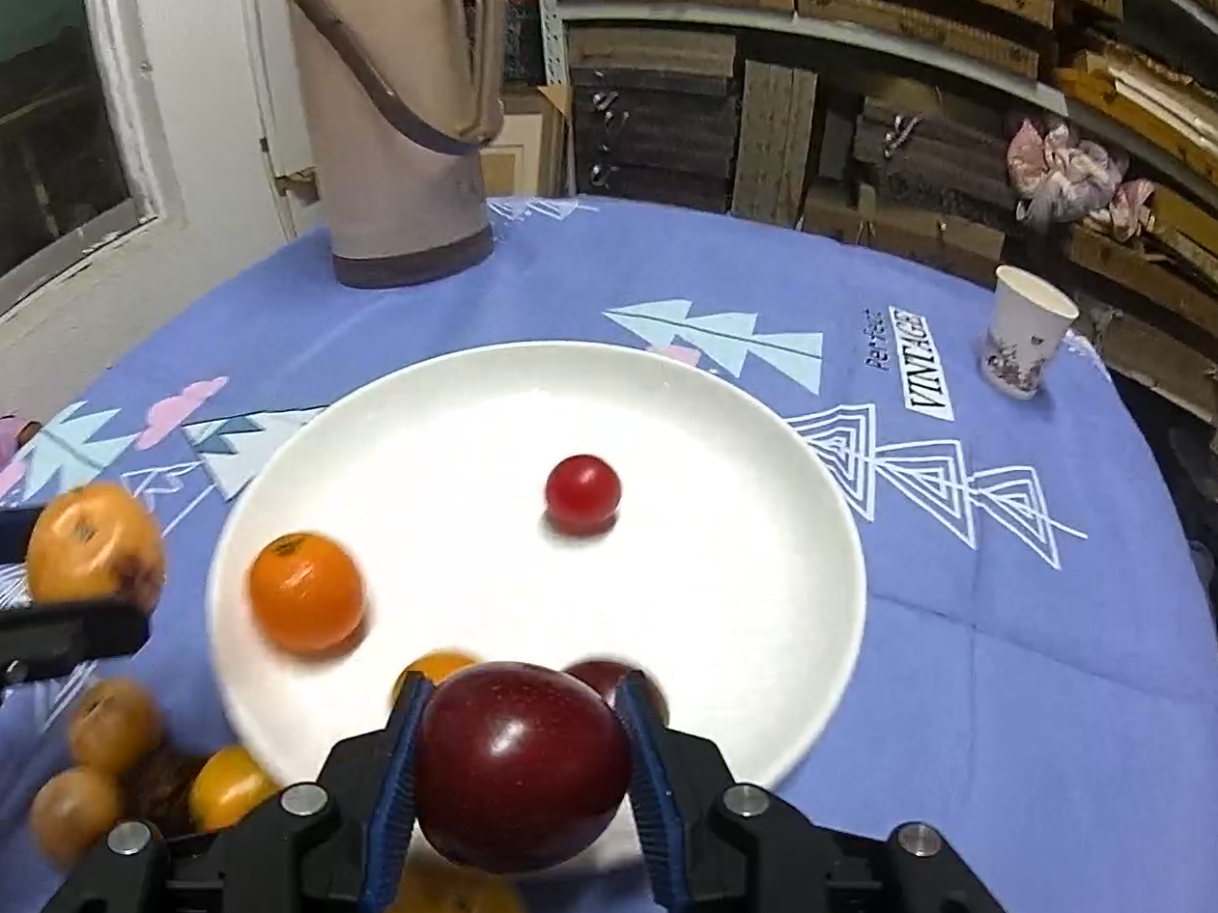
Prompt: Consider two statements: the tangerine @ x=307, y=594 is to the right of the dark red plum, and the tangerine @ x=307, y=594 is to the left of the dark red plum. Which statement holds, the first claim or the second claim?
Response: The second claim

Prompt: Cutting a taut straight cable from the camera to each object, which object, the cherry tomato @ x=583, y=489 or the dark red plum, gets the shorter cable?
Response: The dark red plum

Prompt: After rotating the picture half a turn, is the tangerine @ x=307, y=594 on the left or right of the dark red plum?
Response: Right

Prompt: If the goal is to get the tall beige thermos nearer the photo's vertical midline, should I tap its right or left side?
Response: Left

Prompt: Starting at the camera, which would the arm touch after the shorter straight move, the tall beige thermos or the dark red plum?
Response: The dark red plum

